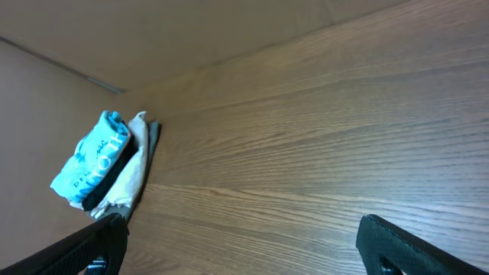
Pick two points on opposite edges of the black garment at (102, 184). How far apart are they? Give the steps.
Actual span ≈ 22.4 cm
Edges: (84, 210), (134, 144)
Apparent span = √((134 − 84)² + (210 − 144)²) = 83 px
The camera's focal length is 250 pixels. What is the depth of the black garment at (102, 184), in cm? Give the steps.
Depth = focal length × actual span ÷ apparent span = 250 × 22.4 ÷ 83 = 67.5 cm
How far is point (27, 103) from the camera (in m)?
0.84
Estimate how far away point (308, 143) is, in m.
0.46
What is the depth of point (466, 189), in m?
0.31
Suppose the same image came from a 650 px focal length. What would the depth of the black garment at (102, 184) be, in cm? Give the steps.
Depth = focal length × actual span ÷ apparent span = 650 × 22.4 ÷ 83 = 175.4 cm
